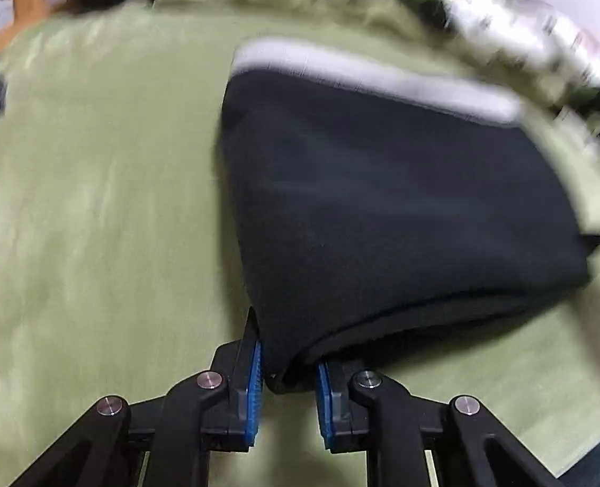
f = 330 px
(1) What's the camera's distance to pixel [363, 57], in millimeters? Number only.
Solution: 499
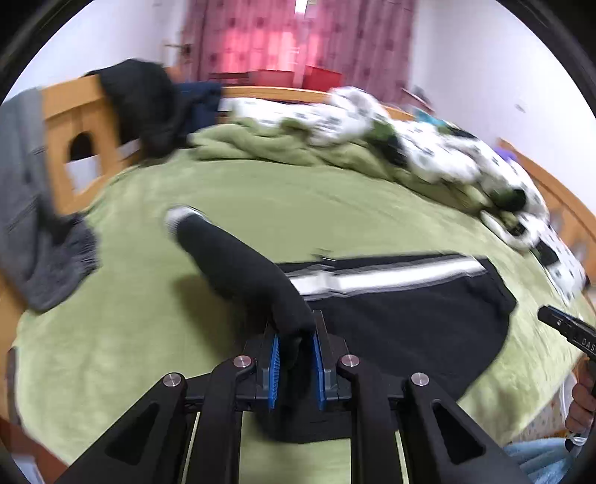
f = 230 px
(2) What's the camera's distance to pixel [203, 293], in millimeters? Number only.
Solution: 315
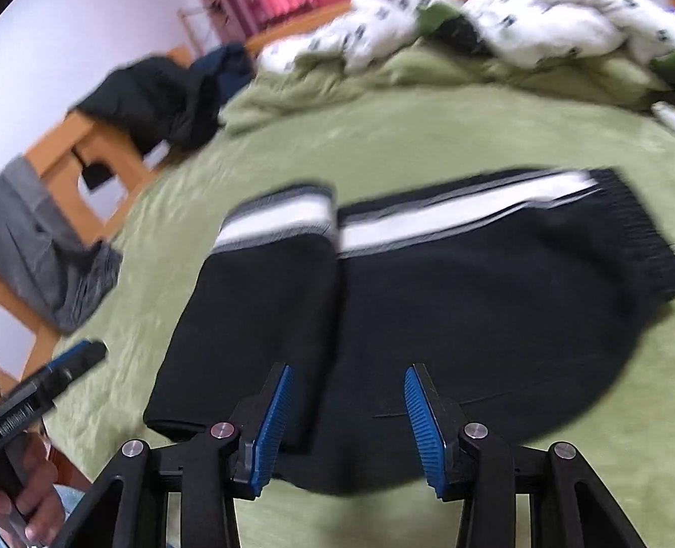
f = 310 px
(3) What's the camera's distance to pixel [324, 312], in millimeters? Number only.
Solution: 238
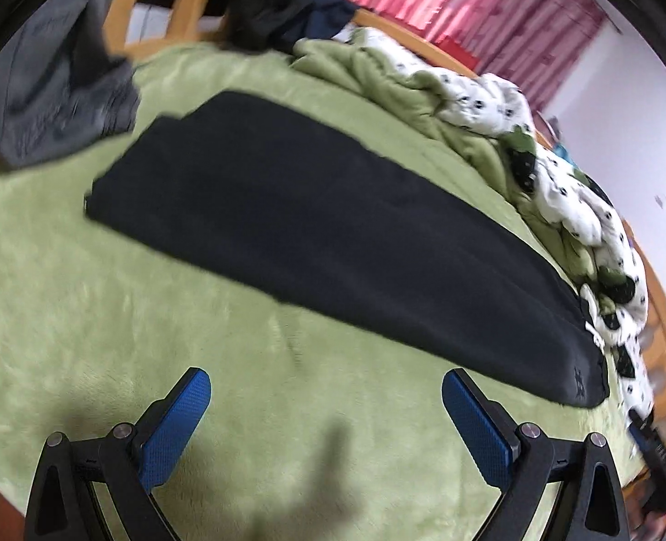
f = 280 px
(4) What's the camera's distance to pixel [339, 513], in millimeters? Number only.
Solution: 122
